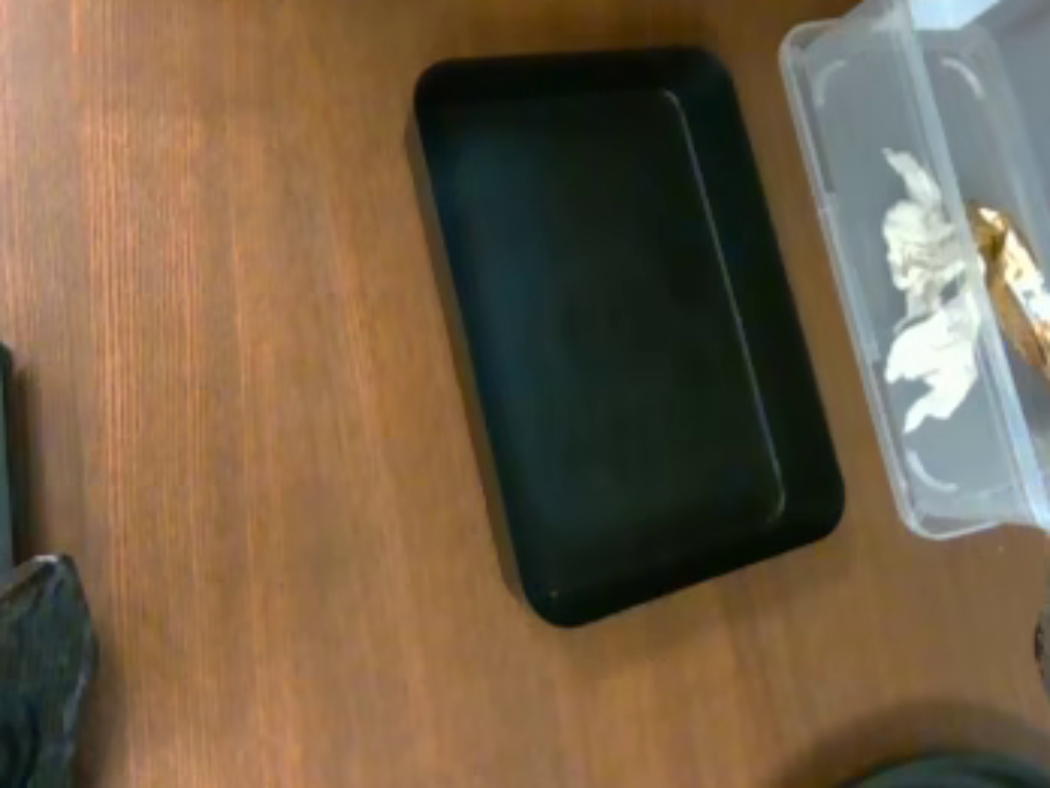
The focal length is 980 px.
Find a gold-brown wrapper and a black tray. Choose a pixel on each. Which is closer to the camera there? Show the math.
Gold-brown wrapper: at (1012, 276), depth ≈ 60.3 cm
Black tray: at (650, 427), depth ≈ 51.0 cm
Comparison: 51.0 < 60.3
Answer: black tray
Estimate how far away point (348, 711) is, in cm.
41.9
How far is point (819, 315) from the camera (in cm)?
57.5
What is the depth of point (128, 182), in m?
0.434
